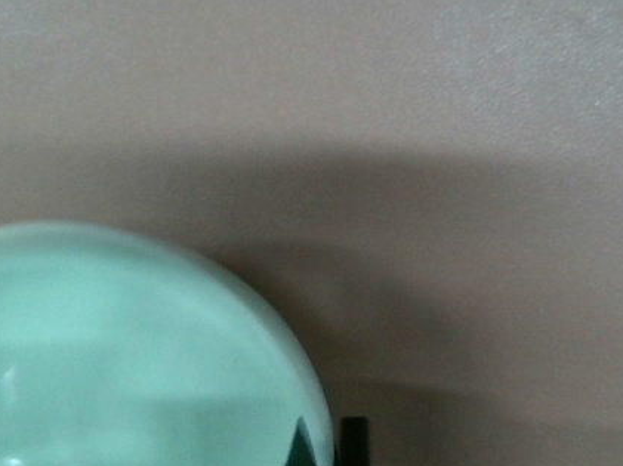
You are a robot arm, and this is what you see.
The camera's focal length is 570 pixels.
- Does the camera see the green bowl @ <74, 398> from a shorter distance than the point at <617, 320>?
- Nope.
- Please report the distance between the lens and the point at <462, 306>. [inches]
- Somewhere near 6.4in.
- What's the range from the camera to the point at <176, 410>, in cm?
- I'd estimate 18.1cm.
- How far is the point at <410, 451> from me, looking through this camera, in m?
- 0.174m.
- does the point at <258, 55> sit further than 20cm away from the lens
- Nope.
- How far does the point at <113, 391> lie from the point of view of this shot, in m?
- Depth: 0.182m.
